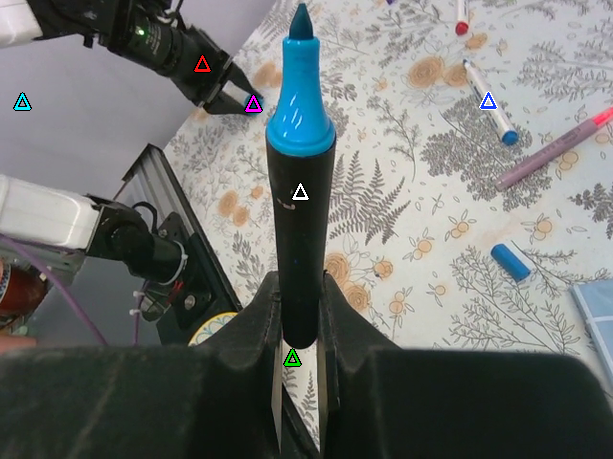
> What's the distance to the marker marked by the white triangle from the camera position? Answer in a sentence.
In this image, the depth of the marker marked by the white triangle is roughly 8.9 centimeters.
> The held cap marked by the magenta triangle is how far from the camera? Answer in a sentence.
The held cap marked by the magenta triangle appears at a camera distance of 55.4 centimeters.
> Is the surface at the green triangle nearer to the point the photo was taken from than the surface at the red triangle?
Yes.
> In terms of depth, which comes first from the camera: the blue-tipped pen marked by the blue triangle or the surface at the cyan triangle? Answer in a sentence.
In the comparison between the blue-tipped pen marked by the blue triangle and the surface at the cyan triangle, the closer to the camera is the blue-tipped pen marked by the blue triangle.
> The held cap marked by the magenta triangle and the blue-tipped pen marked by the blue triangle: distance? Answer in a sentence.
Between the held cap marked by the magenta triangle and the blue-tipped pen marked by the blue triangle, the distance is 33.2 centimeters.
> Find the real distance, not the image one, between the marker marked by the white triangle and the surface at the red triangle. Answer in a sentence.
From the marker marked by the white triangle to the surface at the red triangle it is 46.4 centimeters.
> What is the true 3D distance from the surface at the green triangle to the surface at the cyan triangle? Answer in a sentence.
The real-world distance between the surface at the green triangle and the surface at the cyan triangle is approximately 59.0 centimeters.
